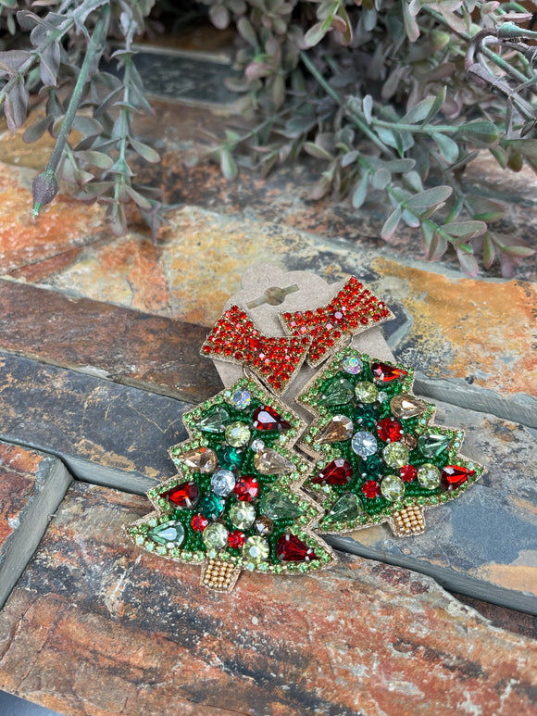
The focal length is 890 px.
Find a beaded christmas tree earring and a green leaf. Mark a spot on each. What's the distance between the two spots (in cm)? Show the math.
Beaded christmas tree earring: at (240, 471), depth ≈ 26.0 cm
Green leaf: at (430, 197), depth ≈ 28.9 cm
Gap across the image ≈ 10.5 cm
Depth gap = 28.9 - 26.0 = 2.9 cm
Distance = √(gap across the image² + depth gap²) = √(10.5² + 2.9²) = 10.9 cm
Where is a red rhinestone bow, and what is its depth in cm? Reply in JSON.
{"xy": [337, 320], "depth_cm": 27.9}
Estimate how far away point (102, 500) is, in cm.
27.5
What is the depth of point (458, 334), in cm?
29.5
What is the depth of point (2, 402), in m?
0.286
